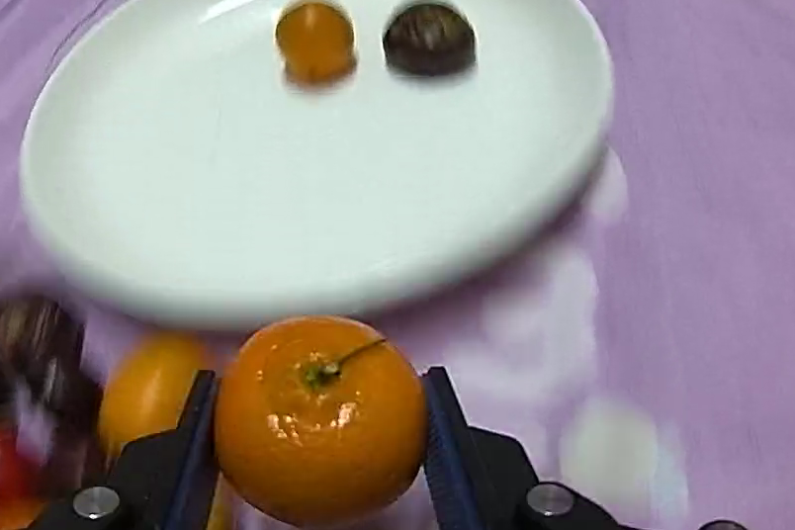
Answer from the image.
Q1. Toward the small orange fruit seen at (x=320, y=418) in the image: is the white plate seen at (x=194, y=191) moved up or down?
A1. Down.

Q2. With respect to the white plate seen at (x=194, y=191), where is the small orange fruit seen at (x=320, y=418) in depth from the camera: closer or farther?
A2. Closer.

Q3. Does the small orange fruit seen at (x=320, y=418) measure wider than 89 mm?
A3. No.

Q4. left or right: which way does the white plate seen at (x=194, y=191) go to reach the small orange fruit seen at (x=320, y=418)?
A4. Right.

